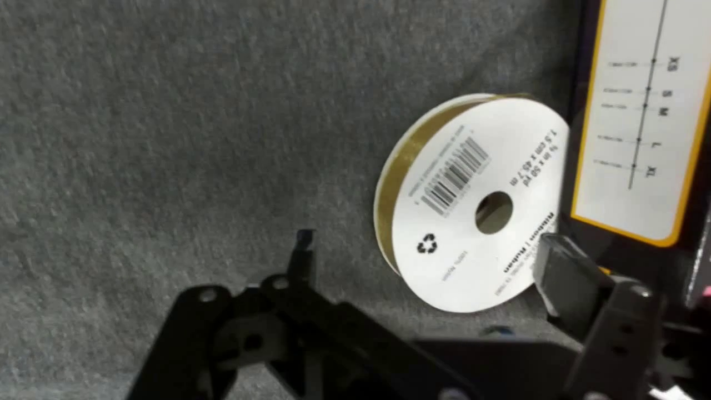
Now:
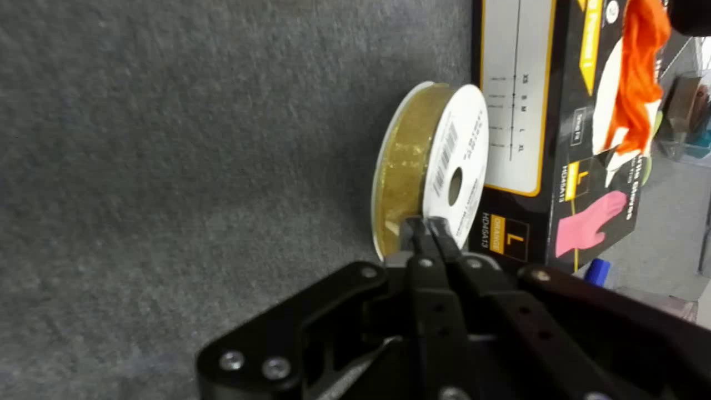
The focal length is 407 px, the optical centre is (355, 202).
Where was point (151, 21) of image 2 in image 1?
out of view
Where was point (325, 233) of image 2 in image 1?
[325, 220]
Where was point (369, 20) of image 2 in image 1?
out of view
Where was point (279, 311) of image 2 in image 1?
on the gripper
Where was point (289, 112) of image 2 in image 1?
[284, 81]
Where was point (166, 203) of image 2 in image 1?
[143, 163]
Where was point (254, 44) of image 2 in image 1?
[244, 2]
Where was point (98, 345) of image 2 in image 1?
[76, 287]
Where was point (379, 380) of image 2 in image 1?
on the gripper
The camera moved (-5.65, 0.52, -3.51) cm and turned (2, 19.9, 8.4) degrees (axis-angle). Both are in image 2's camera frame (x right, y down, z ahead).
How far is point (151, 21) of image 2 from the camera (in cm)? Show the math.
Match in image 1: out of view, so can't triangulate
Estimated depth: about 13.5 cm
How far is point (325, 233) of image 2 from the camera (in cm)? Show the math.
Match in image 1: (325, 220)
Lens distortion: small
Corrected for the turn = (325, 220) rotated by (-2, -19.9, -8.4) degrees = (178, 252)
Disparity in x = 178 - 325 = -147 px
Pixels from centre = 178 - 355 = -177 px
Depth = (focal length * move right - pixels from centre * move ahead) / disparity = (407 * (-5.65) - (-177) * (-3.51)) / (-147) = (-2299.55 - 621.27) / (-147) = -2920.82 / (-147) = 19.9 cm
